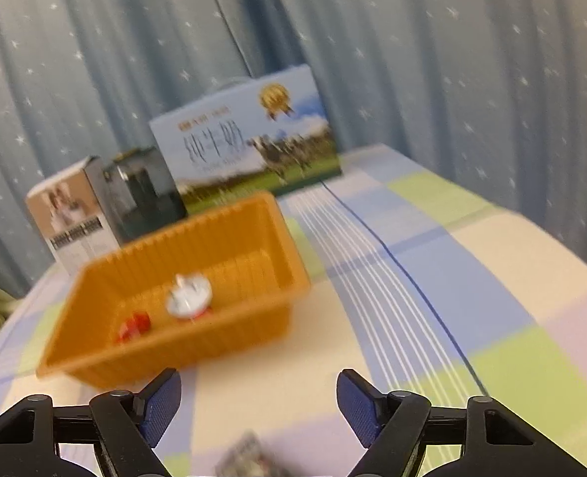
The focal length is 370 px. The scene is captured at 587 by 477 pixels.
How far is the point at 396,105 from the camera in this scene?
0.758m

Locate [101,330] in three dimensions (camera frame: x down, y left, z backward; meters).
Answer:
(0.106, 0.231, -0.396)

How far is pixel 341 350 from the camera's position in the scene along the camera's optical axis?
0.299 m

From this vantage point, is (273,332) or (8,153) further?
(8,153)

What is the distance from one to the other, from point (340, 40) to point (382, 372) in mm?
685

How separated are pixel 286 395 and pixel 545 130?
91.3 centimetres

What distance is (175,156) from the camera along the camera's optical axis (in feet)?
1.900

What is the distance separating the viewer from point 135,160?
57.5 cm

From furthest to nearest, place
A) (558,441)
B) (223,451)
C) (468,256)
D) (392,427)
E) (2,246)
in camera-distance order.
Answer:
(2,246) → (468,256) → (223,451) → (558,441) → (392,427)

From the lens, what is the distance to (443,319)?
0.294 meters

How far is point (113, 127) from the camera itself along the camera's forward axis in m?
0.850

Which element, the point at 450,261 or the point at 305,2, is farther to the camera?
the point at 305,2

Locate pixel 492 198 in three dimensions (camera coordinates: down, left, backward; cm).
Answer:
(-11.0, -48.5, -81.6)

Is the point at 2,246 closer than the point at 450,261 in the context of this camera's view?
No

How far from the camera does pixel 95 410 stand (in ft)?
0.242

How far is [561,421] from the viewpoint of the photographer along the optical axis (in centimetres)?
17.5

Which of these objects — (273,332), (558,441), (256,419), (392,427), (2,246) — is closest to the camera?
(392,427)

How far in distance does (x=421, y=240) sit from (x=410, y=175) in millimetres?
198

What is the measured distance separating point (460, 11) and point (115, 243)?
0.835 meters

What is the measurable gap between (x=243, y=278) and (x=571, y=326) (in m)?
0.348

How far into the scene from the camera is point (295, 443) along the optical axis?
0.230 m

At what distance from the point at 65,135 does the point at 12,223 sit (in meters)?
0.466

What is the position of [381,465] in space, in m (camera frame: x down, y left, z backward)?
(0.042, -0.018, -0.059)
